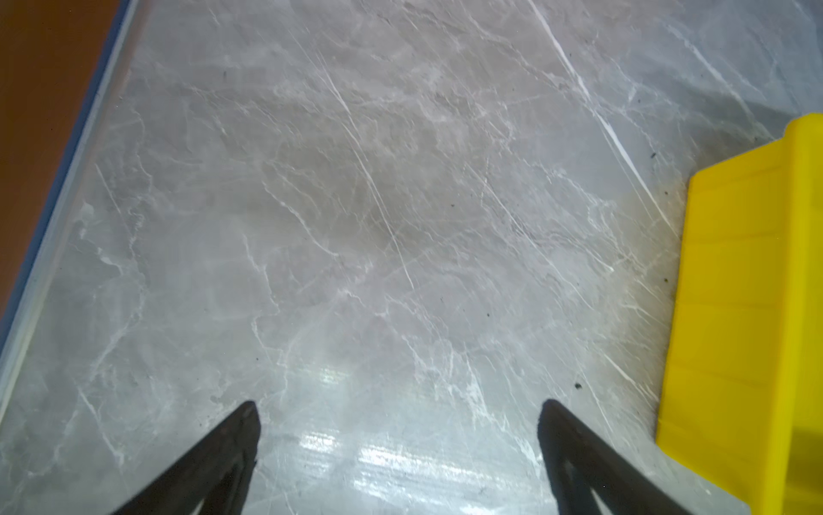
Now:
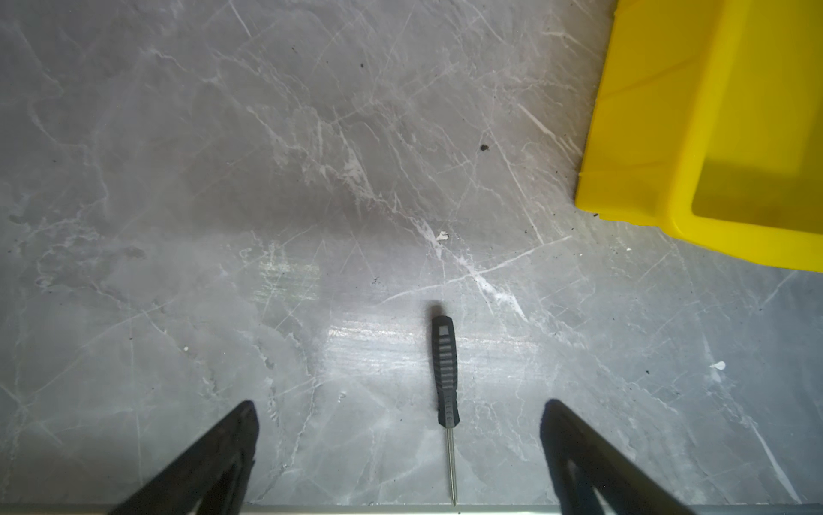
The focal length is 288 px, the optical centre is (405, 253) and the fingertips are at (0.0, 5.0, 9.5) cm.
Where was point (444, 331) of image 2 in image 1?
out of view
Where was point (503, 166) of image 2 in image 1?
[593, 403]
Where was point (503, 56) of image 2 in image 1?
[592, 318]
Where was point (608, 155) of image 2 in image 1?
[688, 418]
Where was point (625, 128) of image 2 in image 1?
[703, 405]
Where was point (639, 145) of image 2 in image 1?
[721, 431]
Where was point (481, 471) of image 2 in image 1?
out of view
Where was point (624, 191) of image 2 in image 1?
[711, 465]
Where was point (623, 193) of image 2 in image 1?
[708, 463]
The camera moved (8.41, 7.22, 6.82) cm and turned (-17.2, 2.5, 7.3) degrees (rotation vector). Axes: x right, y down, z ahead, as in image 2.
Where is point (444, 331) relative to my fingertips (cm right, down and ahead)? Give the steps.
Same point in image 1: out of view, so can't triangulate
Depth: about 18.9 cm
Right of the camera: about 2.5 cm
Down from the camera: about 4.8 cm
From the fingertips = (right, down, depth) - fingertips = (2.5, 4.8, 18.9) - (0.0, 5.0, 9.5) = (2.5, -0.2, 9.4) cm
Would the fingertips close on that exact spot? no
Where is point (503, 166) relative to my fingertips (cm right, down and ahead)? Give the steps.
Same point in image 1: (593, 403)
Lens distortion: small, but non-square pixels can throw off triangulation
Depth: about 18.9 cm
Right of the camera: about 6.4 cm
Down from the camera: about -5.3 cm
From the fingertips = (right, down, depth) - fingertips = (6.4, -5.3, 18.9) - (0.0, 5.0, 9.5) = (6.4, -10.3, 9.4) cm
Would the fingertips close on that exact spot? no
